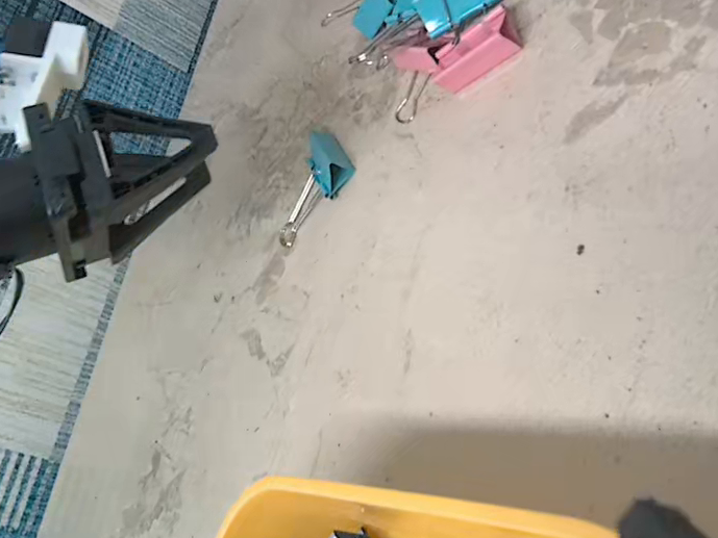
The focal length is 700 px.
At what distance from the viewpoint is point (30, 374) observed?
2.567ft

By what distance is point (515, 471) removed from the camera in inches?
12.57

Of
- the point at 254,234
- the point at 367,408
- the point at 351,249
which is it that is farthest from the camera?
the point at 254,234

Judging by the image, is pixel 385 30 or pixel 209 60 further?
pixel 209 60

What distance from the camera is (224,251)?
1.972 ft

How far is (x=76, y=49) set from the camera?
40.7cm

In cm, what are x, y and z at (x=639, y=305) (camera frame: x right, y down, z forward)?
(10.8, 1.0, 29.6)

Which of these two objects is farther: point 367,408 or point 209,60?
point 209,60

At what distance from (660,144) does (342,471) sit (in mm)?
224

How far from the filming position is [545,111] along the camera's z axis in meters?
0.364

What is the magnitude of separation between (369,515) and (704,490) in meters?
0.130

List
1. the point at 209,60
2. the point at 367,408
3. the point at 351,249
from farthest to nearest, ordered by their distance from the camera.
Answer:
1. the point at 209,60
2. the point at 351,249
3. the point at 367,408

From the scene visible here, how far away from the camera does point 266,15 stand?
0.709 metres

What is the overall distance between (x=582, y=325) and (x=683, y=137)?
0.272ft

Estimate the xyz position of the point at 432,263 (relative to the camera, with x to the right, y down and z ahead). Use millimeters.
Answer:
(38, -6, 395)

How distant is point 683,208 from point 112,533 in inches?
19.65

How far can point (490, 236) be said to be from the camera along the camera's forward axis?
0.367m

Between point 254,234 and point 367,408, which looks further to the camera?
point 254,234

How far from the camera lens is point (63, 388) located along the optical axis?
0.803m

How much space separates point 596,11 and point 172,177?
0.796ft

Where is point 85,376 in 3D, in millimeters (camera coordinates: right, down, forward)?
(-322, 112, 819)

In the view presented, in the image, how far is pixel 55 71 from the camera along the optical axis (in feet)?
1.314

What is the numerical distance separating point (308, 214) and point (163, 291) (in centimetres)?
23.1
